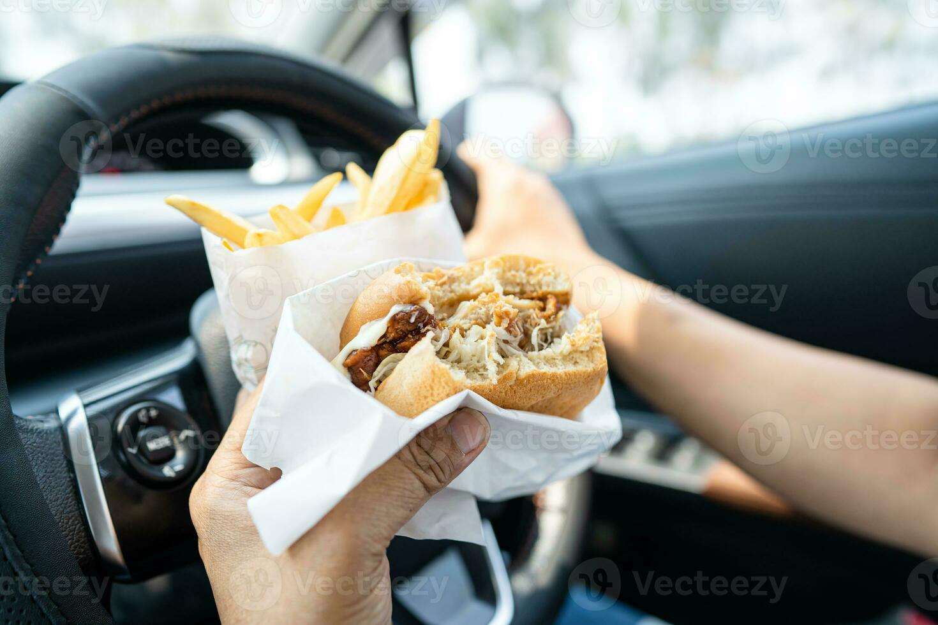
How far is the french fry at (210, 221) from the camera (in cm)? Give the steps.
Edge pixels: (166, 197), (246, 237)
Actual size: about 3.3 cm
Size in pixels = sqrt((246 - 166)^2 + (237 - 197)^2) = 89 px
Focal length: about 740 px
Depth = focal length * actual size / size in pixels = 740 * 3.3 / 89 = 27.4 cm
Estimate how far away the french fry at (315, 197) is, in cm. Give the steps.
Edge pixels: (339, 172), (302, 218)
Actual size: about 2.3 cm
Size in pixels = sqrt((339 - 302)^2 + (218 - 172)^2) = 59 px
Depth = focal length * actual size / size in pixels = 740 * 2.3 / 59 = 28.8 cm
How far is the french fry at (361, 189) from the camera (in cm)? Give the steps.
Edge pixels: (354, 162), (363, 218)
Actual size: about 2.5 cm
Size in pixels = sqrt((363 - 354)^2 + (218 - 162)^2) = 57 px
Depth = focal length * actual size / size in pixels = 740 * 2.5 / 57 = 32.5 cm
